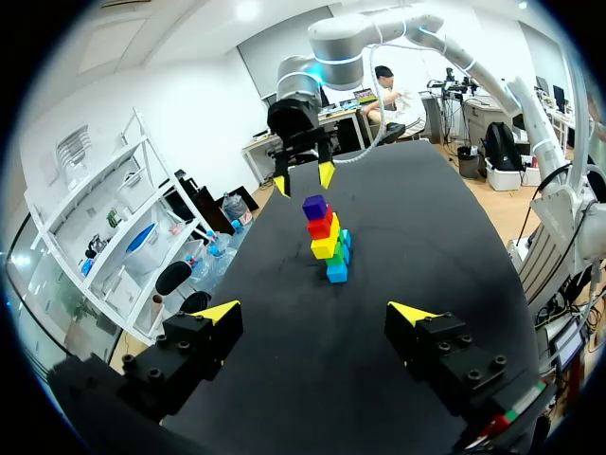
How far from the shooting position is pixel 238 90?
252.5 cm

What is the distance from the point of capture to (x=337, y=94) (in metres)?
2.547

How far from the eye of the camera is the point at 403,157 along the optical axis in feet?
2.152

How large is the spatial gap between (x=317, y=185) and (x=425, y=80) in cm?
270.8

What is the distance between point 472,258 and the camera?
278 mm

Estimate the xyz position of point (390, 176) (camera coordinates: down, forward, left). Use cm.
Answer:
(-17.5, 58.4, -24.9)

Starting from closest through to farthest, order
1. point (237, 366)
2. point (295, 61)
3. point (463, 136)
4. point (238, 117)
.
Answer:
1. point (237, 366)
2. point (295, 61)
3. point (463, 136)
4. point (238, 117)

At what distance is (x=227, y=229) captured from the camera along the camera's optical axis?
2.014 m

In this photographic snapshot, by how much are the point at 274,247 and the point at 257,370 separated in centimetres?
31.6

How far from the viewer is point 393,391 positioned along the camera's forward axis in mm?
186

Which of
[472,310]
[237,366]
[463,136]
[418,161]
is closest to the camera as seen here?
[472,310]

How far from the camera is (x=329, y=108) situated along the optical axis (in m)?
2.570

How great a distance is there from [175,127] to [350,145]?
2288 millimetres

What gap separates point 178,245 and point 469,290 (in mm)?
1700

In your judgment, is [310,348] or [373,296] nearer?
[310,348]

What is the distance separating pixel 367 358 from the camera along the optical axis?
0.239 metres

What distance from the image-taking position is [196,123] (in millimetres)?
1988

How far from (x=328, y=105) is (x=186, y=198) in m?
2.459

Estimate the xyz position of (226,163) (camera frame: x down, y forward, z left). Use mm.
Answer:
(-962, 2512, 1206)

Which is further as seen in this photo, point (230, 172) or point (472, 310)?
point (230, 172)

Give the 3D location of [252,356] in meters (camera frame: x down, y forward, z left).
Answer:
(0.226, 0.298, 0.109)

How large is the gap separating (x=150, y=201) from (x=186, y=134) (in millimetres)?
1273

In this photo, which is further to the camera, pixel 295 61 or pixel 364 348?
pixel 295 61
